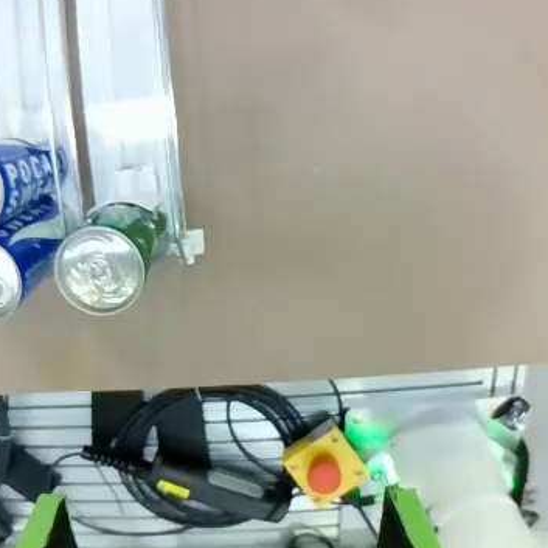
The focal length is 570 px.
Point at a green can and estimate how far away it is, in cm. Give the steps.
Location: (106, 258)
Endpoints: (73, 233), (144, 275)
Apparent size = √((144 - 73)² + (275 - 233)²) = 82 px
Real size ≈ 4.6 cm
Depth = focal length × real size / apparent size = 570 × 4.6 / 82 = 32.0 cm
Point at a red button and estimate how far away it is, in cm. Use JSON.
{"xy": [323, 471], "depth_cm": 59.0}
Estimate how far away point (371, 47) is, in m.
0.39
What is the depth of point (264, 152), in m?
0.42
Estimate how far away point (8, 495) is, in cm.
72.3
